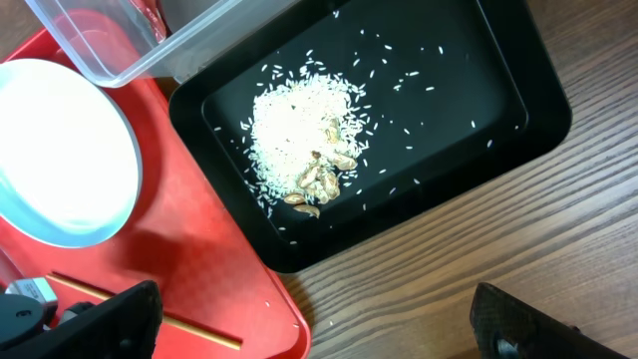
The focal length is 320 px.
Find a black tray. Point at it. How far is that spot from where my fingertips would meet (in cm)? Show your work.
Where the fingertips would meet: pixel (315, 297), depth ≈ 9.5 cm
Black tray: pixel (492, 79), depth ≈ 26.4 cm
Forward = object depth - fingertip depth = 26.4 - 9.5 = 16.9 cm
Right of the fingertips ≈ 14.6 cm
Down from the fingertips ≈ -11.7 cm
Distance = sqrt(forward^2 + right^2 + down^2) = sqrt(16.9^2 + 14.6^2 + (-11.7)^2) = 25.2 cm
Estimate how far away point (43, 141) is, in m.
0.325
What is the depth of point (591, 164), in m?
0.273
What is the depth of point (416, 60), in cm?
26.6
